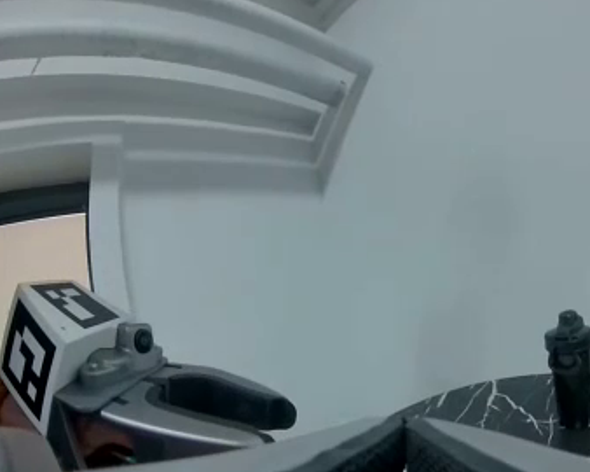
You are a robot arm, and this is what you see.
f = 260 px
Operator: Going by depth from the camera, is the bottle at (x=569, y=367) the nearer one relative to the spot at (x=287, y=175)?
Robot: Yes.
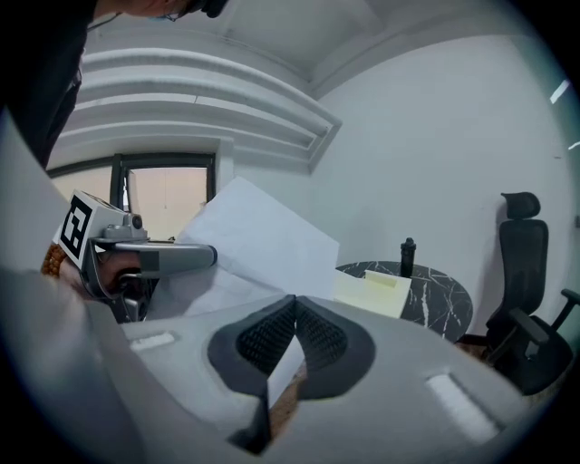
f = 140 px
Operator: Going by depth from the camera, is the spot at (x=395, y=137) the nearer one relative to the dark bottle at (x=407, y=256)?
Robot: No.
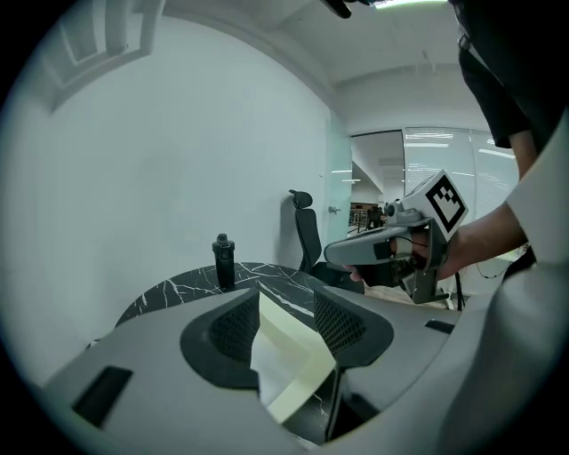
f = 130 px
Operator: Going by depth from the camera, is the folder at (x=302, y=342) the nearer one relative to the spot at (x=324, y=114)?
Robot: Yes.
